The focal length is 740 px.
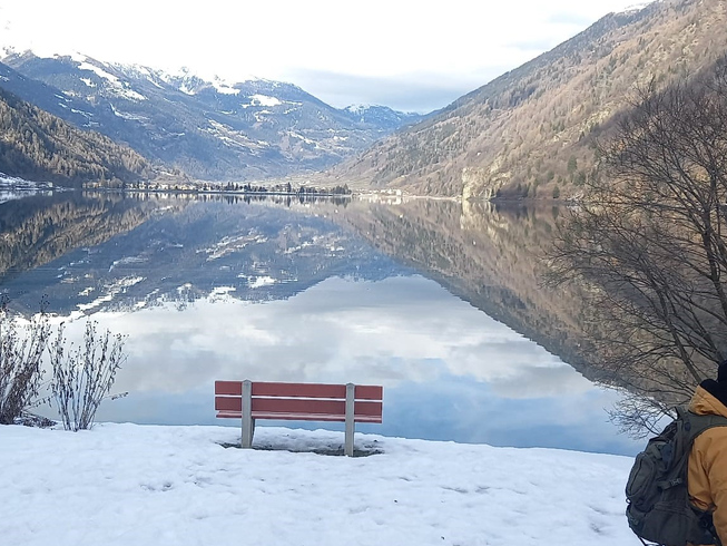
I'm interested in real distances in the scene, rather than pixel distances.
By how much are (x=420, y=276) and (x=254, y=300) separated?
12.4 metres

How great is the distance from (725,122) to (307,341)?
1445 centimetres

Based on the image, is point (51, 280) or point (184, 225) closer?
point (51, 280)

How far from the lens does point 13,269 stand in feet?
123

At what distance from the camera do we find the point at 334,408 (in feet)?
35.9

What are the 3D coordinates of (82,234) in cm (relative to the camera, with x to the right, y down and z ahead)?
(-2326, -318, 6176)

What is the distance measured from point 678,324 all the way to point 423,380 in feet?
20.9

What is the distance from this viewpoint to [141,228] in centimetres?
7162

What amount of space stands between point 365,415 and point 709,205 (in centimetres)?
672

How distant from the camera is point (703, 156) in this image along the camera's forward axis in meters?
12.7

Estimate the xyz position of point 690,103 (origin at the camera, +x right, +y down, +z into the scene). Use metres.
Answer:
(5.99, -3.10, 13.57)

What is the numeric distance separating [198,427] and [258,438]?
125 cm

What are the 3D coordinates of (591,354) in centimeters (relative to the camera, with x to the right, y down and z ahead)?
(650, 233, 2119)

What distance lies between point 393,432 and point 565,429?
12.6 feet

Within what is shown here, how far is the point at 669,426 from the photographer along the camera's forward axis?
14.9 feet

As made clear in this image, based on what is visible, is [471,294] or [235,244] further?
[235,244]

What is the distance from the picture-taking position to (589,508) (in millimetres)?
8346

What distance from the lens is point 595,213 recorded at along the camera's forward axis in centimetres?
1507

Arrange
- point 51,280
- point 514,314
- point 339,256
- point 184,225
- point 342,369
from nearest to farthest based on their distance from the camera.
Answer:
point 342,369 < point 514,314 < point 51,280 < point 339,256 < point 184,225

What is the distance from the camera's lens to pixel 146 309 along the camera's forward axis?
94.0 feet

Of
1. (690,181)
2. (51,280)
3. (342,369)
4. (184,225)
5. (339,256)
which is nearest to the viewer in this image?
(690,181)

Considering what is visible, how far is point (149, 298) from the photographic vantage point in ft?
103

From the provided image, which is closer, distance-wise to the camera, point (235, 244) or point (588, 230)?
point (588, 230)
